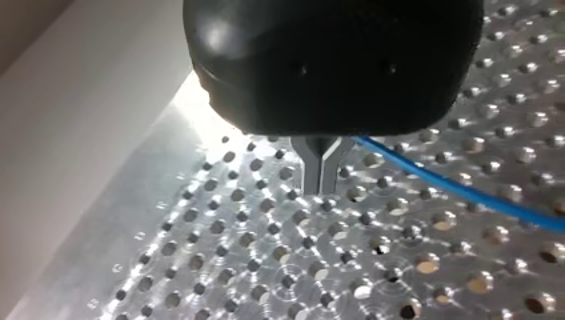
Prompt: distance camera pixel (297, 212)
In m, please.
Response: 0.198 metres

Prompt: Quick one: depth of pixel (272, 190) (m)?
Response: 0.210 metres

Prompt: How far away does pixel (5, 104) sit from the point where this was shot (m)?
Response: 1.815 metres

Prompt: Say the depth of pixel (437, 184). In m, please.
Response: 0.181 metres

Prompt: How far is pixel (297, 212) to pixel (272, 190) (m)?
Response: 0.021 metres

Prompt: Can you tell how far pixel (373, 164) is from the camera (m)?
Response: 0.198 metres

